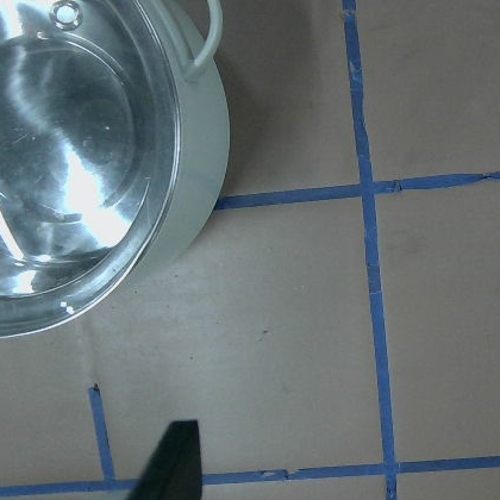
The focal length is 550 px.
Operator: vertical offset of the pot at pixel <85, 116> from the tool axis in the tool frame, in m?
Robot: 0.111 up
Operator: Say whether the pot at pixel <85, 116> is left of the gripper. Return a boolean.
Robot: true
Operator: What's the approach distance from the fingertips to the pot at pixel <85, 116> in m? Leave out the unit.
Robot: 0.242
